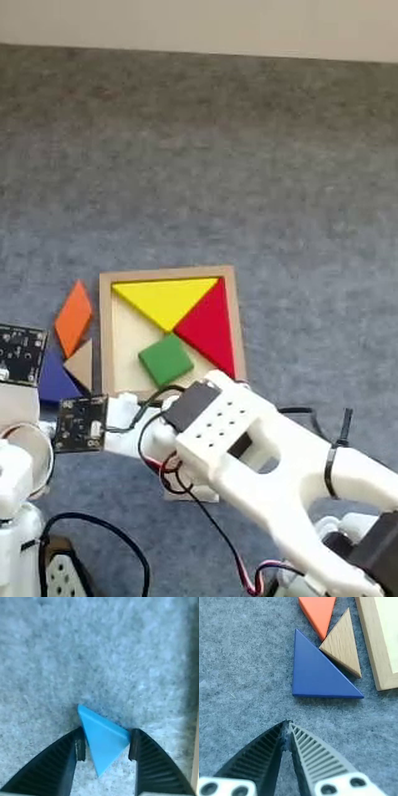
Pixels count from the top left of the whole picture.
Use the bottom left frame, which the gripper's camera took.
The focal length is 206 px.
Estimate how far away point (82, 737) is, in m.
0.111
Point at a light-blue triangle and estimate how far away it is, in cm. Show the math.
Location: (101, 737)
Endpoints: (87, 741), (125, 729)
Span in the image = √((125 − 87)² + (741 − 729)²) = 40 px
Physical span ≈ 2.2 cm
Distance from the camera = focal length × physical span ÷ span in the image = 206 × 2.2 ÷ 40 = 11.3 cm
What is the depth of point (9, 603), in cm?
9.1
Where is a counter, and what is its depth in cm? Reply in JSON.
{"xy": [17, 654], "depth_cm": 10.1}
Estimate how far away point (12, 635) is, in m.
0.097
